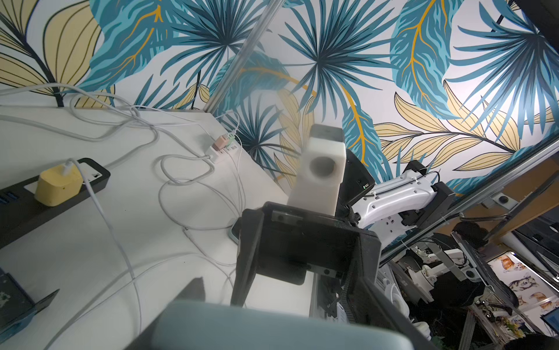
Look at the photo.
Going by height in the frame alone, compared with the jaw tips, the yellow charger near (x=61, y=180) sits higher.
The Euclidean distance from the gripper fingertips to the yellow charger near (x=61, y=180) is 13.0in.
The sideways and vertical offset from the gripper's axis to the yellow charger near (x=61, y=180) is 11.3in to the left and 1.4in down.
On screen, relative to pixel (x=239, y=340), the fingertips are higher.
